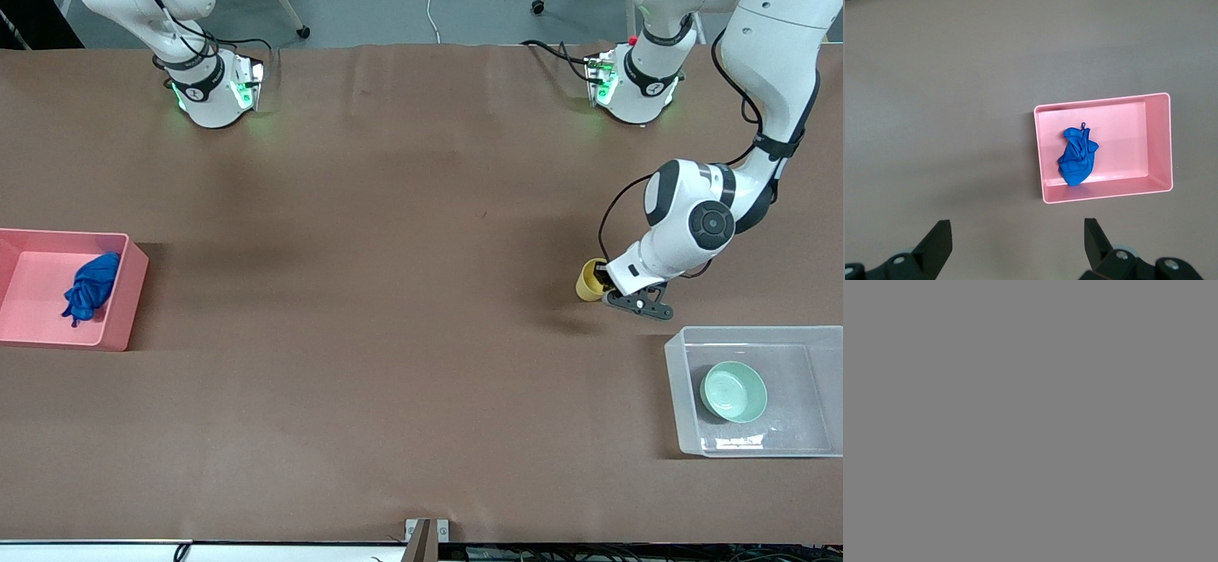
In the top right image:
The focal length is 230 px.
Q: how far sideways is the pink bin at (1101, 195) from the tool tip
A: The lateral offset of the pink bin at (1101, 195) from the gripper fingertips is 7.4 in right.
